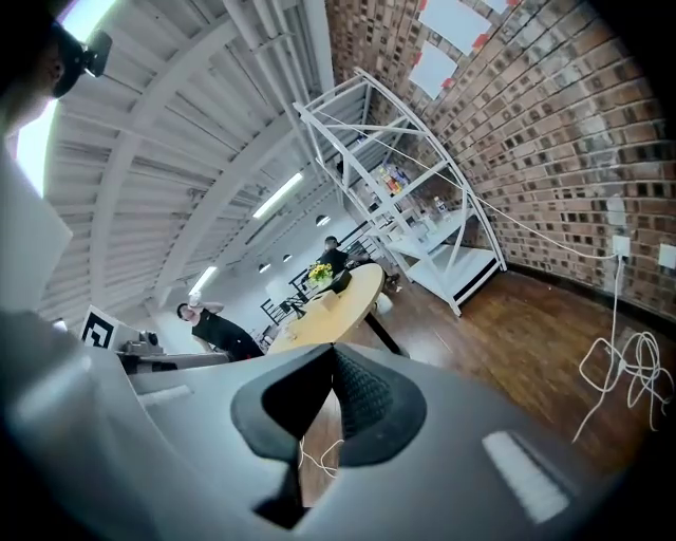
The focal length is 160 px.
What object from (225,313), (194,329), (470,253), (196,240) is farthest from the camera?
(225,313)

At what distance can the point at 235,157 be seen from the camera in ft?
5.695

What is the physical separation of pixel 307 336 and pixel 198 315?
5.246 ft

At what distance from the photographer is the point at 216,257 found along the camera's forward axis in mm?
3741

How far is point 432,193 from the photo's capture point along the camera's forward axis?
1.274 meters

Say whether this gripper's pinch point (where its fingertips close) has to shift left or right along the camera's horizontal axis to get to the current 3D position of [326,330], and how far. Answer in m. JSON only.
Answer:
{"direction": "left", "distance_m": 0.042}

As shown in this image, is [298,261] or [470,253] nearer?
[470,253]

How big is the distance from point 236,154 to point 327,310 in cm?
239.8

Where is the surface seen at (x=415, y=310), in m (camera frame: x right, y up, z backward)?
(0.736, -0.412, -1.395)

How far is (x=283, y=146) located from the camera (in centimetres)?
181.7

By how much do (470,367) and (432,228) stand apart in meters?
0.904

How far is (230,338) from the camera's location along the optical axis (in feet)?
4.830

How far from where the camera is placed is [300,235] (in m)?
4.500

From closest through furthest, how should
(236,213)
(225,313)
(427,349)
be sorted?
1. (427,349)
2. (236,213)
3. (225,313)

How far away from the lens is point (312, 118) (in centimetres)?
79.1

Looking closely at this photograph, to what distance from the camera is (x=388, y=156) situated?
4.602 feet

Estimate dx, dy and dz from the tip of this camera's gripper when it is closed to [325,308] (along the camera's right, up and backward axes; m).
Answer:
(-0.060, -0.176, -0.757)

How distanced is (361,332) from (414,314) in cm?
61.9

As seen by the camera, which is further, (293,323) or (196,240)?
(196,240)

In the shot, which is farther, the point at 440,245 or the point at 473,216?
the point at 440,245

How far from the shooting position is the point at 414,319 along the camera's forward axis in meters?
1.298

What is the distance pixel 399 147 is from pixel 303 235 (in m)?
3.681

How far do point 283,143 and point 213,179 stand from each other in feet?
3.720

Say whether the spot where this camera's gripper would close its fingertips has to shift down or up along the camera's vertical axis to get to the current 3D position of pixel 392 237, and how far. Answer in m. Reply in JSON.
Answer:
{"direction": "up", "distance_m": 0.357}

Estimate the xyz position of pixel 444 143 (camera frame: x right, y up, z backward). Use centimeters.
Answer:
(67.8, 78.9, -75.1)

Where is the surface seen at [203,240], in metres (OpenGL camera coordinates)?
(-2.813, 0.550, -2.731)

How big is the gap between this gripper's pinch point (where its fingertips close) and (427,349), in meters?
1.188
